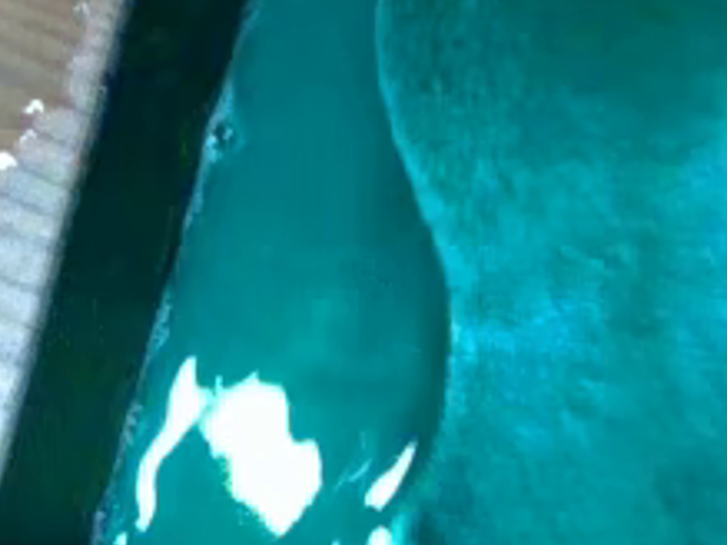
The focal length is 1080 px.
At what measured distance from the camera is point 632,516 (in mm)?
164

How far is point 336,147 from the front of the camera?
0.619 feet

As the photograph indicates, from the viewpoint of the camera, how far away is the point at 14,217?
7.87 inches

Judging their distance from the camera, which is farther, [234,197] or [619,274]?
[234,197]

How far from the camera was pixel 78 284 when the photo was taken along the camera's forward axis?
0.651 ft

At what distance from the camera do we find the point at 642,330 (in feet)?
0.52

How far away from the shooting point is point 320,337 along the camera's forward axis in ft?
0.64

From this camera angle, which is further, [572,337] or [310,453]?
[310,453]

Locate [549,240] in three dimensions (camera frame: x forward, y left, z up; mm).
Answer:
(161, -28, 5)

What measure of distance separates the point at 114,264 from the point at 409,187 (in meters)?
0.05

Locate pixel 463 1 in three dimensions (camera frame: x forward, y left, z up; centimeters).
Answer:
(16.2, -1.5, 4.0)

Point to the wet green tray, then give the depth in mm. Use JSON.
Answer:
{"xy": [134, 244], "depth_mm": 196}

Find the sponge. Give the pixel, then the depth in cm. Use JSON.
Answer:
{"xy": [609, 284], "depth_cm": 15.9}

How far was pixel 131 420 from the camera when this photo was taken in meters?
0.20

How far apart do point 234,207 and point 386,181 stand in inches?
1.03

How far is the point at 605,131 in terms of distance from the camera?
0.16 meters

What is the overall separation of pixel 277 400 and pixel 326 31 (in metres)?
0.07
